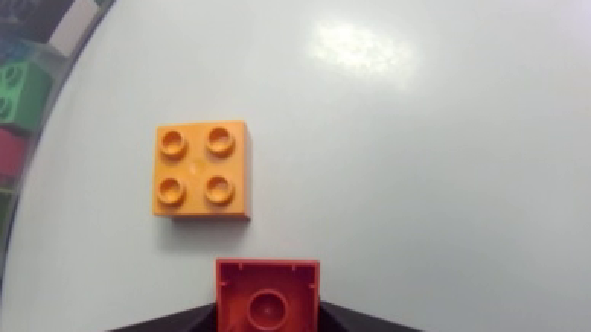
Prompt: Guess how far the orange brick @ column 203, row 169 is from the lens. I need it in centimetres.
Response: 11.1 cm

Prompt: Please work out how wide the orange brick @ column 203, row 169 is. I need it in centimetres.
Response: 3.2 cm

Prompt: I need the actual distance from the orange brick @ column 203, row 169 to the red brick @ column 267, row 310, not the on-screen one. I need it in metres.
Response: 0.050 m

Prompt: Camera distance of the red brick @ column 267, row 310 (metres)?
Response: 0.106 m

